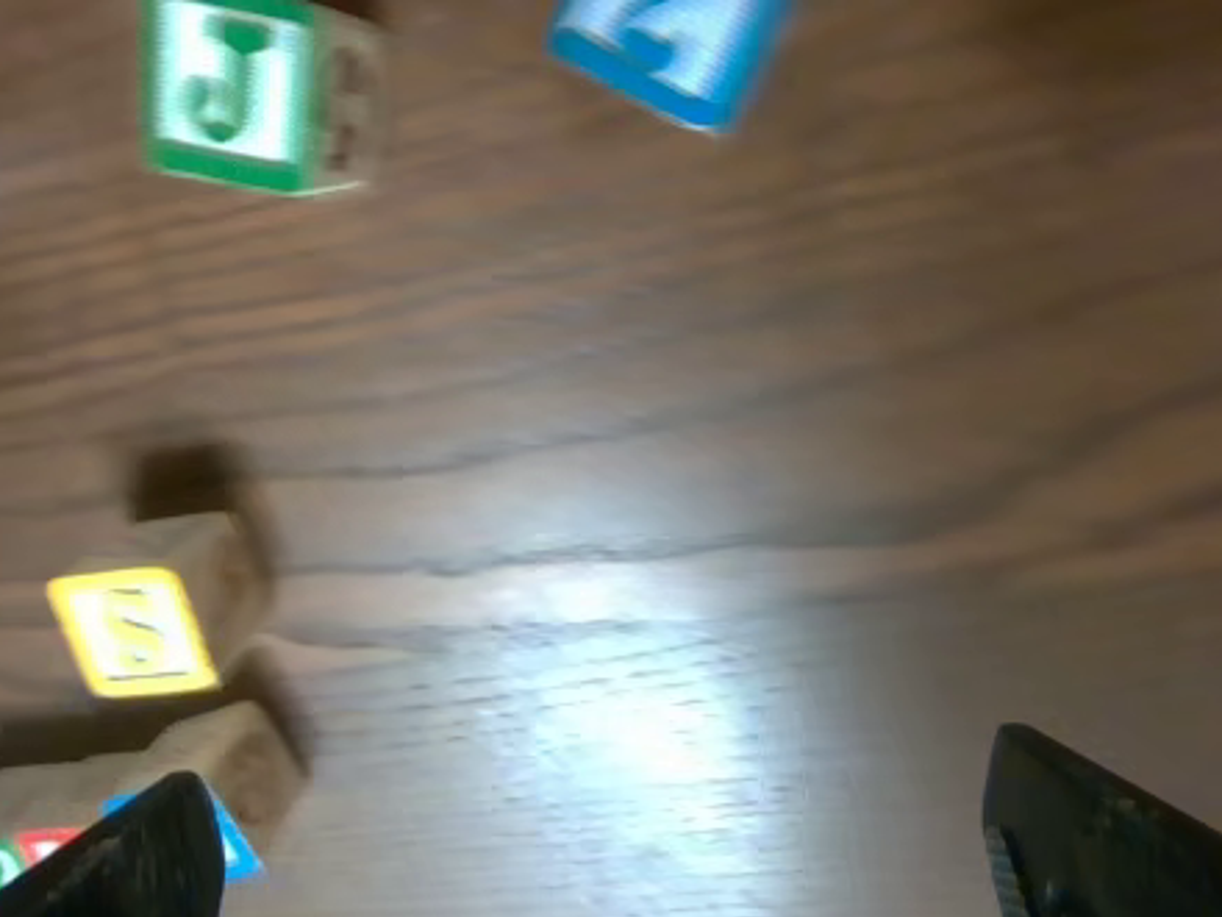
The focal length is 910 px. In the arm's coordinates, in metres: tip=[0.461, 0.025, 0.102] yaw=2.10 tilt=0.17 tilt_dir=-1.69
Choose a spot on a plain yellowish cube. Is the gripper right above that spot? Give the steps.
Plain yellowish cube: pixel (126, 626)
Where the gripper would land: (644, 497)
Gap right in the image ≈ -0.108 m
Gap up in the image ≈ -0.025 m
Image right, in the arm's axes = (cos(yaw), sin(yaw)) = (cos(2.10), sin(2.10)) = (-0.505, 0.863)
Image up, in the arm's axes = (-sin(yaw), cos(yaw)) = (-0.863, -0.505)
Move = gap right * image right + gap up * image up = -0.108 * (-0.505, 0.863) + (-0.025) * (-0.863, -0.505) = (0.076, -0.081) m
Target = tip + move = (0.461, 0.025) + (0.076, -0.081) = (0.537, -0.056) m
Distance to move = sqrt(0.076^2 + (-0.081)^2) = 0.111 m
Lined up (within 0.02 m)? 0.111 >= 0.02, so no
